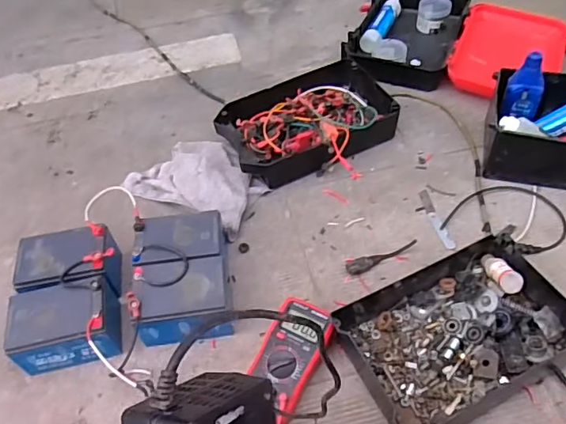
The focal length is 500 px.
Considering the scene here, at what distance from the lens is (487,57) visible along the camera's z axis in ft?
4.154

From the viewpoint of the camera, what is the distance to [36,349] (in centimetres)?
75.4

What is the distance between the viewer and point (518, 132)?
0.920 meters

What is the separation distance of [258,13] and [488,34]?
65.1 cm

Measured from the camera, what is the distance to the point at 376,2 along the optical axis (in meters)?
1.392

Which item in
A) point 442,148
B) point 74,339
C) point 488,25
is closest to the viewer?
point 74,339

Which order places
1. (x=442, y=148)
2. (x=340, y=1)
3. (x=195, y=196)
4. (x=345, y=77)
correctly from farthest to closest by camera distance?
(x=340, y=1)
(x=345, y=77)
(x=442, y=148)
(x=195, y=196)

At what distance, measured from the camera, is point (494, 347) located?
75.4 cm

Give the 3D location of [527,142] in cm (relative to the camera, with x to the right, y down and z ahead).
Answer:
(45.4, -12.8, 93.7)

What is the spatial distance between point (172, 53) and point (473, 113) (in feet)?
2.663

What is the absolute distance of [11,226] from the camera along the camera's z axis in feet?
3.389

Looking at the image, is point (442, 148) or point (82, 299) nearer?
point (82, 299)

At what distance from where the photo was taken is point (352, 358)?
79.5 cm

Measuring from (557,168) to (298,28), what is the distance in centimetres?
78.7

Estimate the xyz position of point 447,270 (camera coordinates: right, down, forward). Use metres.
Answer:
(0.280, 0.100, 0.858)

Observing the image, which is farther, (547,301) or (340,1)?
(340,1)

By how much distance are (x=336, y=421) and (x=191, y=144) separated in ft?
2.177

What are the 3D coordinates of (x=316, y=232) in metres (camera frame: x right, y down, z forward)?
(0.064, 0.040, 0.966)

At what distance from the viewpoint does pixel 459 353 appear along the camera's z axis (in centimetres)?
76.4

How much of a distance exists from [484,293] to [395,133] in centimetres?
44.2

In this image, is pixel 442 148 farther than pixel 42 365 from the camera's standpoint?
Yes

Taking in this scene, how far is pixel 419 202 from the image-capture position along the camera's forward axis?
0.997 meters

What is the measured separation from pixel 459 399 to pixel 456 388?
0.69 inches
